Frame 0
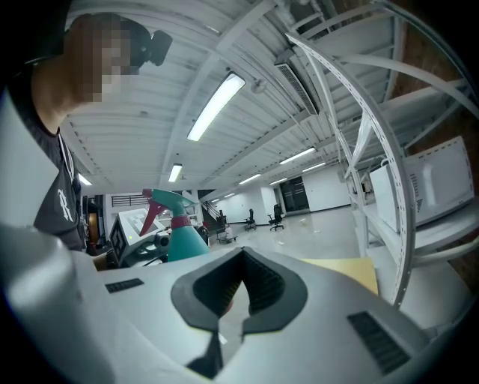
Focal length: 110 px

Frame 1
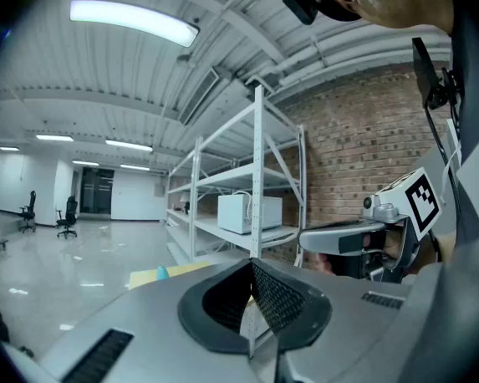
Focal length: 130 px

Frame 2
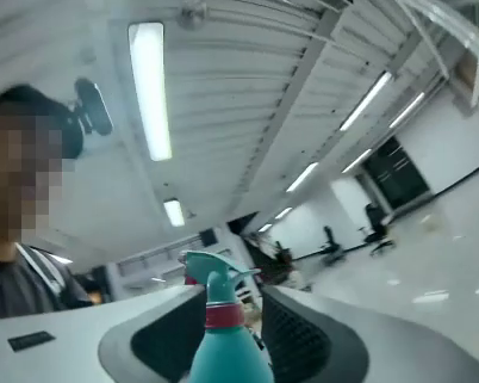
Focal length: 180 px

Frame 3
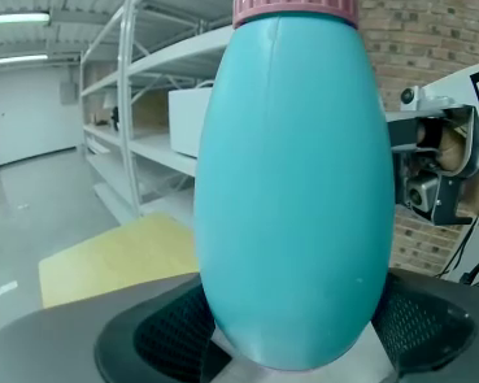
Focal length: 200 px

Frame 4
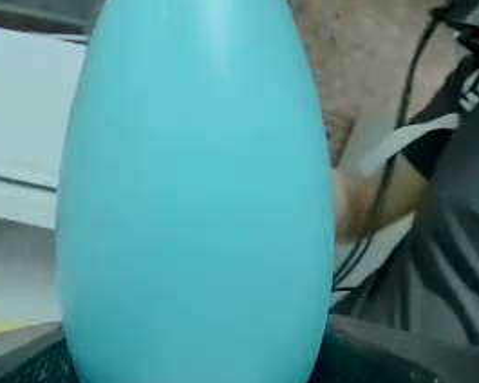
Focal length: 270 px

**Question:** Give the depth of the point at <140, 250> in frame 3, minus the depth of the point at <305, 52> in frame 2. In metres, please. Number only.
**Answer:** -0.93

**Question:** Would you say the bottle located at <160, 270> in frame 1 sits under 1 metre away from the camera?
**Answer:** Yes.

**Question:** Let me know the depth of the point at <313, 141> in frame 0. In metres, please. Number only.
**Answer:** 3.21

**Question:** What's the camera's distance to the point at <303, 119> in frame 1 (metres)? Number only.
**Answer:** 1.12

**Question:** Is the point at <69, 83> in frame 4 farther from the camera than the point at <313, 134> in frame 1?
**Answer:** No.

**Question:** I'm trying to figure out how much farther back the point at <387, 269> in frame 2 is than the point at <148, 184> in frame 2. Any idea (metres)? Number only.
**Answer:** 0.37

